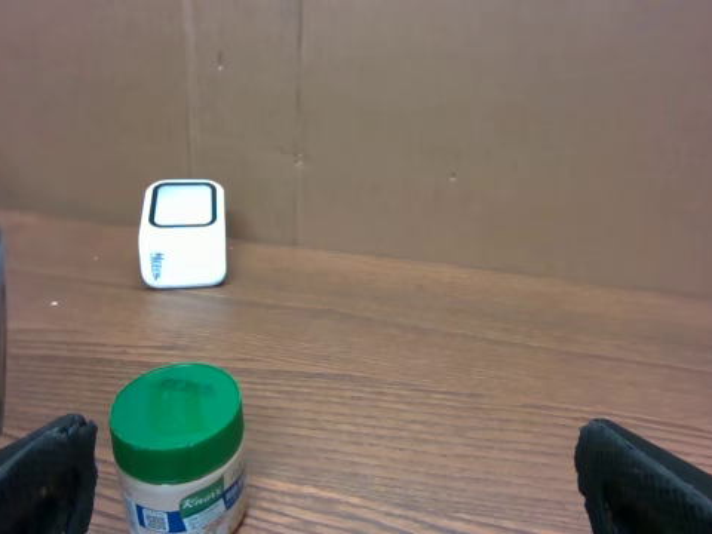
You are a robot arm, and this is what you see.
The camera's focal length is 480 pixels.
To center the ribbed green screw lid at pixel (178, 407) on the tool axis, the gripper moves 8.7 cm to the left and 9.8 cm down.
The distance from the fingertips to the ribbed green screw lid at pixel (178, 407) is 17.9 cm.
